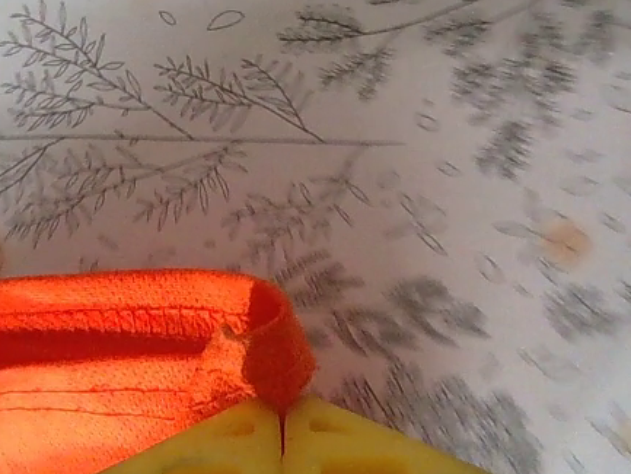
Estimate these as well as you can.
Is the gap between the camera and the spot at pixel <279, 448> smaller than 150 millimetres? Answer yes or no. Yes.
More than 420 millimetres between the camera and the spot at pixel <429, 203>? Answer yes or no. No.
Work out how far the spot at pixel <210, 152> is from the camera's viewpoint. Don't use digits. One hundred seventy-seven millimetres.
How far does the camera sit from the spot at pixel <535, 82>? Don't use digits. One hundred seventy-three millimetres.
How far is the spot at pixel <29, 215> from me, looking through this camera? Don't use digits. One hundred eighty millimetres.
The spot at pixel <588, 89> closer than 100 millimetres to the lens? Answer yes or no. No.
Range to the spot at pixel <341, 417>? Don't use digits. Eighty-three millimetres.
